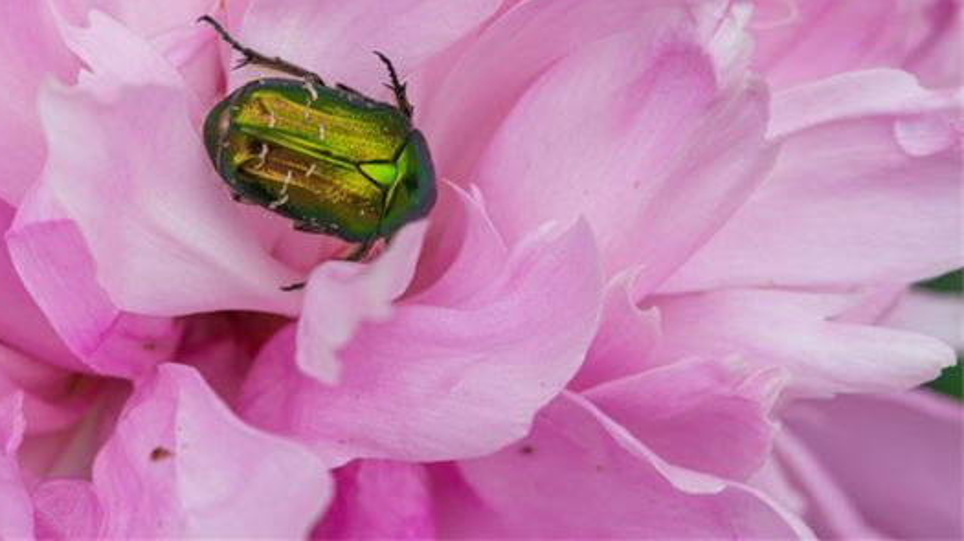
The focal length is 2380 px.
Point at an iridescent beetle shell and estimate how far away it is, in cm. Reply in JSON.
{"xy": [322, 153], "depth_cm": 16.5}
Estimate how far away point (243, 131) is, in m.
0.159
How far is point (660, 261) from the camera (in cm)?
16.8
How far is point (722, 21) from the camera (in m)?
0.162
